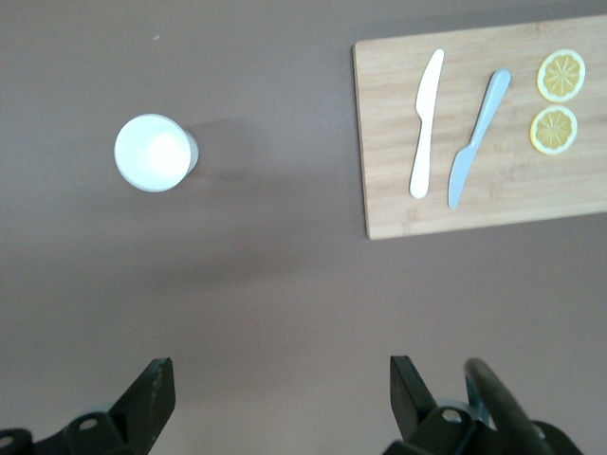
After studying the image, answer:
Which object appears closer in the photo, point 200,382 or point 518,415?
point 518,415

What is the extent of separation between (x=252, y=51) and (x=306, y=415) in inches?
19.81

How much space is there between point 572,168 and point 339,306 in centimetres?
35.2

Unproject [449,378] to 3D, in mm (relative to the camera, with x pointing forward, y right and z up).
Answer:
(538, 211, -221)

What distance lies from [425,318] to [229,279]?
0.908 feet

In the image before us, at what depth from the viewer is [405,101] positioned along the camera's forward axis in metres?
0.44

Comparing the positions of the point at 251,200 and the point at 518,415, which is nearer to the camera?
the point at 518,415

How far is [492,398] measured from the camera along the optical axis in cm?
11.4

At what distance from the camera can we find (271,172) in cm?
46.2

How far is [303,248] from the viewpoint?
19.12 inches

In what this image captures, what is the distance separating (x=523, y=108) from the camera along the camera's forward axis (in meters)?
0.45

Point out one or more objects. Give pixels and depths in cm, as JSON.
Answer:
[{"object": "wooden cutting board", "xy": [502, 204], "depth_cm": 47.4}]

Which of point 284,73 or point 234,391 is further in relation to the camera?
point 234,391

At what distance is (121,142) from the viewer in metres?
0.37

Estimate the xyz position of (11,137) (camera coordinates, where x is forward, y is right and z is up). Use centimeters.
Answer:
(44.1, -35.7, 11.1)

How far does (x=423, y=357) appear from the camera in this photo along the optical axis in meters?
0.53

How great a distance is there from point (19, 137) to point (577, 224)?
72.6cm

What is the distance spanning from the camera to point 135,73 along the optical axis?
43.1 cm
